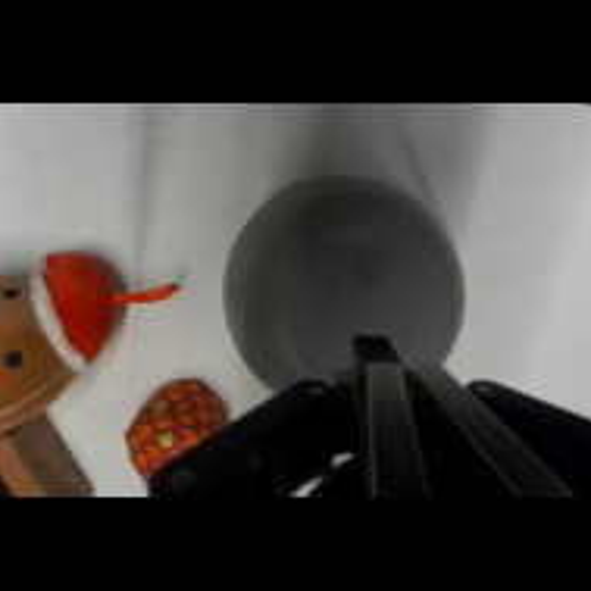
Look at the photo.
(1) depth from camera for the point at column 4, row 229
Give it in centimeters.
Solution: Looks like 25.9 cm.
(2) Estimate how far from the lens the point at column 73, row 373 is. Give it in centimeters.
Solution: Maybe 23.5 cm.
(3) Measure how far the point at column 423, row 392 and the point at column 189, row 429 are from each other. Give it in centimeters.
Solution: About 18.8 cm apart.
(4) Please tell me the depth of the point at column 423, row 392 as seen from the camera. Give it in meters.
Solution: It's about 0.104 m away.
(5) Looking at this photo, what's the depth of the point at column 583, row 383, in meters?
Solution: Its depth is about 0.310 m.
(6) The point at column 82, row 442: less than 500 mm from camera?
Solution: Yes.
